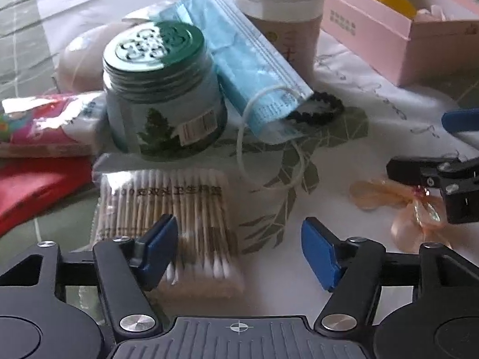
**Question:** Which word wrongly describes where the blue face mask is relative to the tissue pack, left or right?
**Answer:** left

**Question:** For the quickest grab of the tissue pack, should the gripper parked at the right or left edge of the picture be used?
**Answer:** left

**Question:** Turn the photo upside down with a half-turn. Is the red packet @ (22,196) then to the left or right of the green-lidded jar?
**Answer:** right

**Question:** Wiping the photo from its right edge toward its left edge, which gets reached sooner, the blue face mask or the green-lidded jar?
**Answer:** the blue face mask

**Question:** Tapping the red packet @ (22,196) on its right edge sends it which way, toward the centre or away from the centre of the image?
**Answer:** away from the centre

